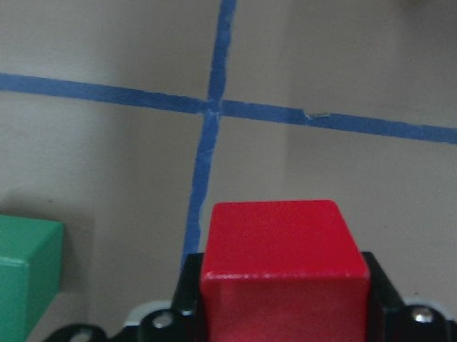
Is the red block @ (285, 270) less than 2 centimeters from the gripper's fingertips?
No.
